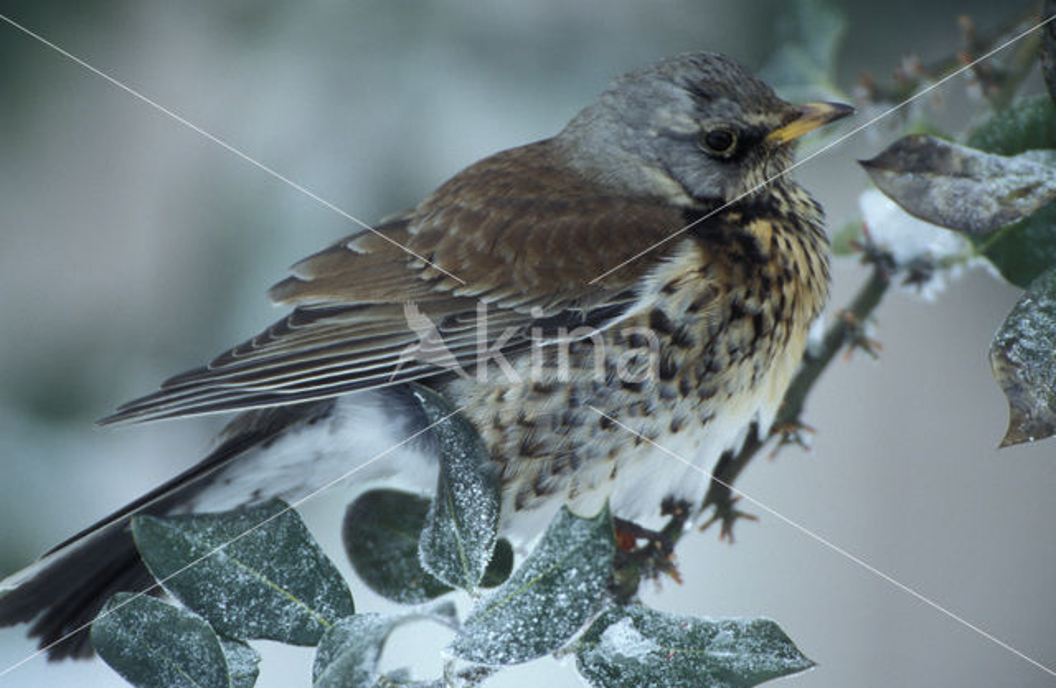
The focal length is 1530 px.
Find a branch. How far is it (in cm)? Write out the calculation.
Position in the image: (753, 444)
Edges: (621, 599), (891, 266)
Size in the image = sqrt((891 - 621)^2 + (599 - 266)^2) = 429 px
True size: about 10.0 cm
Depth = focal length * true size / size in the image = 1530 * 10.0 / 429 = 35.7 cm
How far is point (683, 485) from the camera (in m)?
0.362
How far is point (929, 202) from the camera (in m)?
0.311
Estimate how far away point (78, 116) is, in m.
0.338
